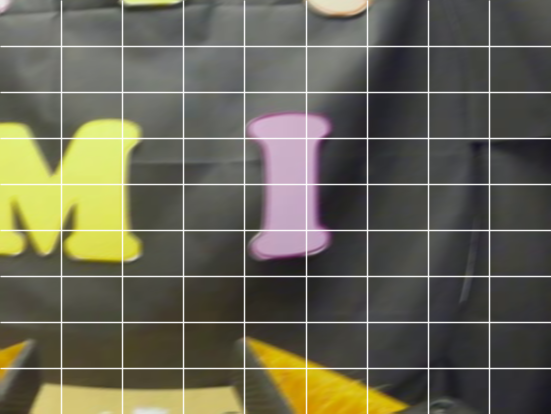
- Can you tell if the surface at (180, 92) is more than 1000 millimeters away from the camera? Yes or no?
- no
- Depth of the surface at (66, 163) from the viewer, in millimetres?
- 635 millimeters
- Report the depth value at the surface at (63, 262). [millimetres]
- 639 millimeters
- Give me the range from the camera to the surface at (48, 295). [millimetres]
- 633 millimeters
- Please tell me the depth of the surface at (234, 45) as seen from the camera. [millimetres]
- 716 millimeters
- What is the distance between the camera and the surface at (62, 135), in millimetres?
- 629 millimeters
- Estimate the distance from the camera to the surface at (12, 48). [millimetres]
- 593 millimeters
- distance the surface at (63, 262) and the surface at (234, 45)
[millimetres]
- 593 millimeters
